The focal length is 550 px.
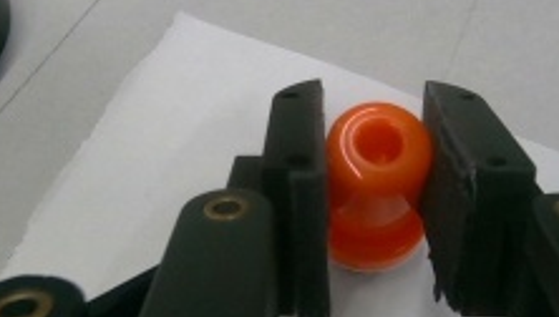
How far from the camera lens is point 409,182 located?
97mm

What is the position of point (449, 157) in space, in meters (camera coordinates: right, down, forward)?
(0.028, 0.000, 0.088)

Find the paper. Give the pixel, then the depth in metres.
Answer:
(180,132), 0.129 metres

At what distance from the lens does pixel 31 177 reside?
12.2 cm

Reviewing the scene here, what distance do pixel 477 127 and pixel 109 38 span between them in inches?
3.72

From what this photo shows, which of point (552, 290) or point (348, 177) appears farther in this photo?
point (348, 177)

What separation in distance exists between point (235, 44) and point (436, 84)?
57 mm

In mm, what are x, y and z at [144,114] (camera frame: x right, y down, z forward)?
(-31, -10, 131)

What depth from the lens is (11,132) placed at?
12.7 centimetres

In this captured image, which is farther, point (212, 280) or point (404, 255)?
point (404, 255)

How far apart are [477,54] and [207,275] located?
0.110 meters

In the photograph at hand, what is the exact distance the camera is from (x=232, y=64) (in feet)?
0.457

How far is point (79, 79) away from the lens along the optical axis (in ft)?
0.443

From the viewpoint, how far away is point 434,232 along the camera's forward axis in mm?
94

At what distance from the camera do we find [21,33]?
141 millimetres

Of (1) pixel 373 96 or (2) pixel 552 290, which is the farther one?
(1) pixel 373 96

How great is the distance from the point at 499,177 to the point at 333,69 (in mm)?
70

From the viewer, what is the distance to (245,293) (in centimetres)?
6.1

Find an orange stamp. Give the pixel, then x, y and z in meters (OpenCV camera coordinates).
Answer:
(373, 187), at (0.017, 0.005, 0.096)
